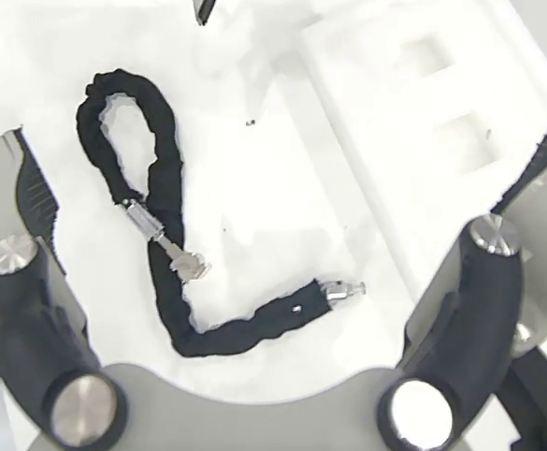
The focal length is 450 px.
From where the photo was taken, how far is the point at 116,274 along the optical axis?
0.430 m

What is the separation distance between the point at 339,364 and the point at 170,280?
16.5cm

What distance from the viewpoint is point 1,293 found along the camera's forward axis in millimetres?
81

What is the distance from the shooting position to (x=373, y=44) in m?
0.410

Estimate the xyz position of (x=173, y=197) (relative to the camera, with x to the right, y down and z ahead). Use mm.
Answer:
(-97, -24, 422)

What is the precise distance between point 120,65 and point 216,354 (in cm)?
29.4

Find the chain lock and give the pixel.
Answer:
[237, 332]

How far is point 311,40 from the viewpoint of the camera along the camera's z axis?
405 millimetres

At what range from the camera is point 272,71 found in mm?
437

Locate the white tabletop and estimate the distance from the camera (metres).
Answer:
[12,4], 0.442 metres

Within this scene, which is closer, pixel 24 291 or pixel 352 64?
pixel 24 291

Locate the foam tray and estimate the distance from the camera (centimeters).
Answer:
(339, 80), 40.7 centimeters

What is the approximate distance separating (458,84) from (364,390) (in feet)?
1.338

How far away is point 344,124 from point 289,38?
0.378ft

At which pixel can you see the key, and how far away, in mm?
(185,267), 422 mm

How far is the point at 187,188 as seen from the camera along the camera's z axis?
1.419ft

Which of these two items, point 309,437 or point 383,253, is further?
point 383,253

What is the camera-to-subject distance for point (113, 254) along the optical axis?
43.1cm

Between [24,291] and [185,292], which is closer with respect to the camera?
[24,291]

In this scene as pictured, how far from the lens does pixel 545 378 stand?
0.089 metres

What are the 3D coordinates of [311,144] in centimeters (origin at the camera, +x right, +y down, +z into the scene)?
(3.4, -7.6, 43.3)

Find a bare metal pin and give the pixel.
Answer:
(342, 290)
